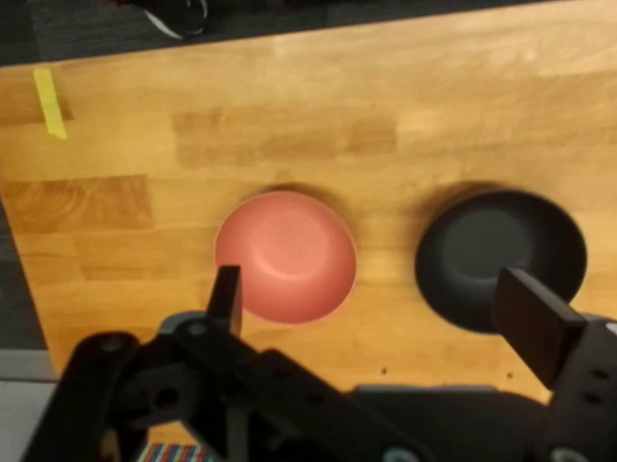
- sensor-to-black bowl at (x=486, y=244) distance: 58.0 cm
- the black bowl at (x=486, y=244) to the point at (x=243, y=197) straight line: 30.4 cm
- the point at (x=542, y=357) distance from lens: 13.7 cm
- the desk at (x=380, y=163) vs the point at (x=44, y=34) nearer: The desk at (x=380, y=163)
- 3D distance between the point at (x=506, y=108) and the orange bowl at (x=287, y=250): 30.6 cm
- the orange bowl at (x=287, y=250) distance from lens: 62.3 cm
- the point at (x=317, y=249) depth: 61.7 cm
